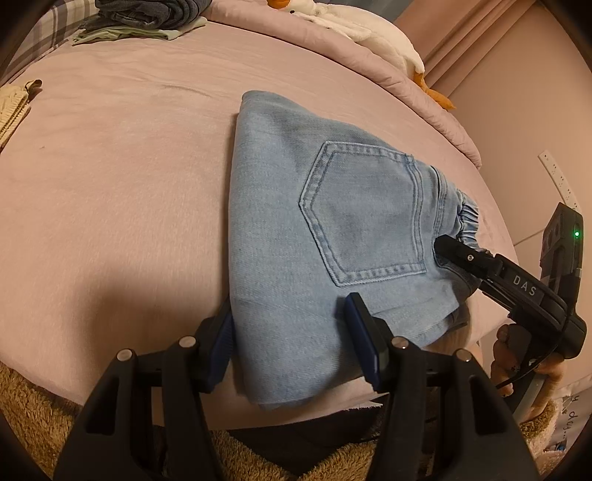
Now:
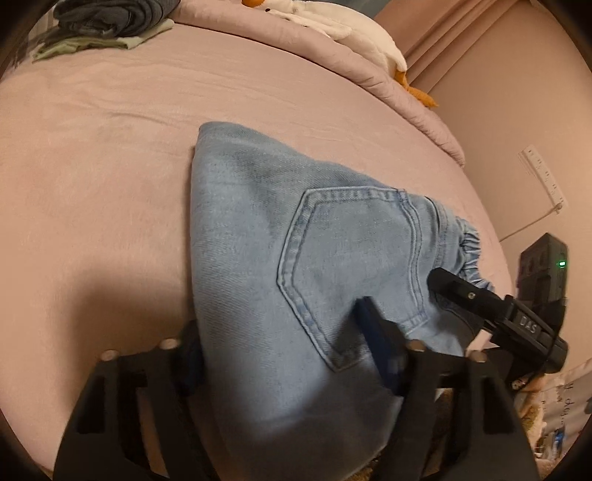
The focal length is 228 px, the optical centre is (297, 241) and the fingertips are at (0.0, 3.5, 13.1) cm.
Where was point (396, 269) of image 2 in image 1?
[399, 216]
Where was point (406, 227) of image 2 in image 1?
[409, 183]
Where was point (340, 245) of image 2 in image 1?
[353, 188]
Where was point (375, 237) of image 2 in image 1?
[382, 187]
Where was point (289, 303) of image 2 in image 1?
[307, 220]
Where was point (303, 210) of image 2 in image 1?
[322, 156]
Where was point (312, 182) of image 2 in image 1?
[330, 136]
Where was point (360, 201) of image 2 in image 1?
[372, 156]
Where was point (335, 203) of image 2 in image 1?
[349, 155]
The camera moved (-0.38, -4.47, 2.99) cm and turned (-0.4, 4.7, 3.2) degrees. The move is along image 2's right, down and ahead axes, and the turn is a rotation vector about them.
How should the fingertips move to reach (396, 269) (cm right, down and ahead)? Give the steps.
Same point in image 1: (399, 216)
Lens distortion: too large to triangulate
Depth ≈ 13.4 cm
Right of the camera ≈ 6.3 cm
Down from the camera ≈ 1.7 cm
From the fingertips = (right, down, depth) - fingertips = (6.3, 1.7, 13.4) - (0.0, 3.5, 13.1) = (6.3, -1.8, 0.3) cm
Between the fingers? no
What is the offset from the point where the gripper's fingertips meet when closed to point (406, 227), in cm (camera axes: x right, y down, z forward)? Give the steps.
Same point in image 1: (409, 183)
Lens distortion: too large to triangulate
Depth ≈ 13.8 cm
Right of the camera ≈ 7.2 cm
Down from the camera ≈ -0.9 cm
From the fingertips = (right, down, depth) - fingertips = (7.2, -0.9, 13.8) - (0.0, 3.5, 13.1) = (7.2, -4.4, 0.7) cm
Between the fingers? no
